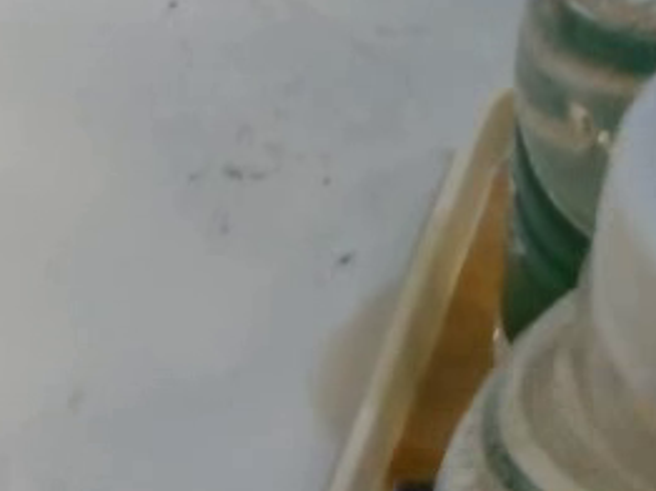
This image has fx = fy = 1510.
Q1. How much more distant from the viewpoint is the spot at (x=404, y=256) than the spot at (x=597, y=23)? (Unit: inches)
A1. 5.0

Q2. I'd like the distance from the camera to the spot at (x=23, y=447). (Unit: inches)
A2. 12.3

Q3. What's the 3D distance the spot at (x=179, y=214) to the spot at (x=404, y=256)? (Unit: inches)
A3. 2.0

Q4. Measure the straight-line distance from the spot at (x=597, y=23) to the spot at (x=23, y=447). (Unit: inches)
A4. 6.5

